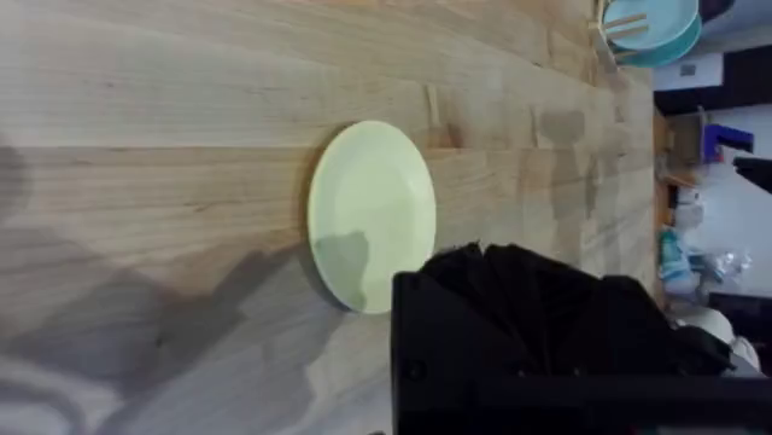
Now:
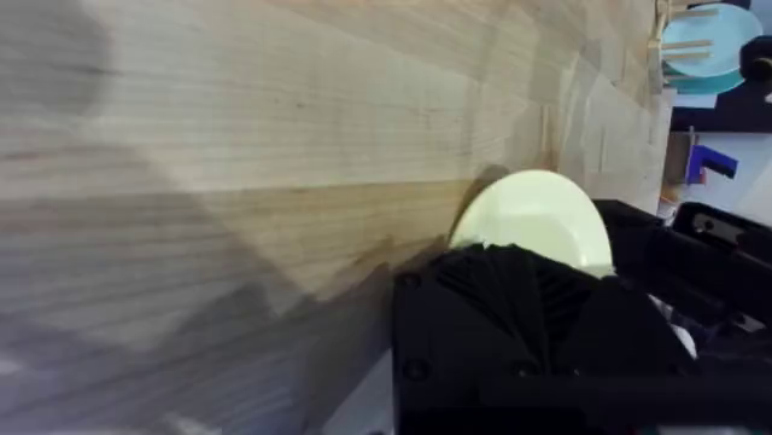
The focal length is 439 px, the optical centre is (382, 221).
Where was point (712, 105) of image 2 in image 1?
[718, 82]
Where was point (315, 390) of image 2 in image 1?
[164, 313]
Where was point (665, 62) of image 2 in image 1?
[610, 40]
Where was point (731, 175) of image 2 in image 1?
[750, 150]
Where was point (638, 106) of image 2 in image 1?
[588, 86]
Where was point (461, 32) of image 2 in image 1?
[294, 24]
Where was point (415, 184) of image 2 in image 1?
[259, 149]
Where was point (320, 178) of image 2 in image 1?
[141, 141]
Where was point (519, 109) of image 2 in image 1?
[391, 88]
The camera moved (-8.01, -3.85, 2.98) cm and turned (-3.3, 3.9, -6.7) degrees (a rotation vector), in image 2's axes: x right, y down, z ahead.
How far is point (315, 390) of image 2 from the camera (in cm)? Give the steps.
Same point in image 1: (164, 313)
Lens distortion: small
Without the rotation = (164, 313) rotated by (3.3, -3.9, 6.7) degrees = (119, 261)
Parallax in x = 119 - 315 = -196 px
Pixels from centre = 119 - 382 = -263 px
Depth = (focal length * move right - pixels from centre * move ahead) / parallax = (439 * (-8.01) - (-263) * 2.98) / (-196) = (-3516.39 - (-783.74)) / (-196) = -2732.65 / (-196) = 13.9 cm
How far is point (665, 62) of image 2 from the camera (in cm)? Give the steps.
Same point in image 1: (610, 40)
Lens distortion: small
Without the rotation = (610, 40) rotated by (3.3, -3.9, 6.7) degrees = (599, 43)
Parallax in x = 599 - 665 = -66 px
Pixels from centre = 599 - 382 = 217 px
Depth = (focal length * move right - pixels from centre * move ahead) / parallax = (439 * (-8.01) - 217 * 2.98) / (-66) = (-3516.39 - 646.66) / (-66) = -4163.05 / (-66) = 63.1 cm
